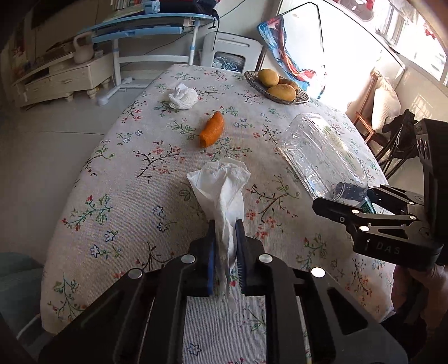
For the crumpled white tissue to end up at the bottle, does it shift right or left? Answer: right
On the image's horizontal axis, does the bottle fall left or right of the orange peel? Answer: right
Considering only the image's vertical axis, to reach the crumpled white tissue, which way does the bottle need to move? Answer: up
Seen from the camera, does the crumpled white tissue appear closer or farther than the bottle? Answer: farther
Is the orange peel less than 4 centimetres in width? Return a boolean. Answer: true
